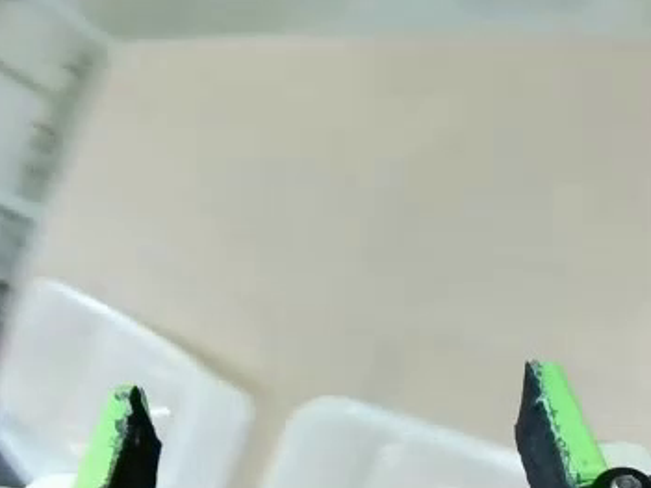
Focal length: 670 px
What margin of depth does the surface at column 43, row 60 have over the surface at column 247, row 210? A rough figure will do.
Answer: 88 inches
Work out how far the surface at column 290, row 329 is from the camera's viewpoint. A rough figure will do.
Answer: 25 inches
Which has the larger depth value, the surface at column 612, row 43 or the surface at column 242, row 201?
Answer: the surface at column 242, row 201
How far away does the surface at column 583, row 459 sit from the point where this was shot? A rough figure will do.
Answer: 4 inches
i need the depth for the surface at column 104, row 15
A rough figure will do.
Answer: 121 inches
Please determine how far apart the surface at column 583, row 459 and the surface at column 43, row 60 are. A rough figure will do.
Answer: 131 inches
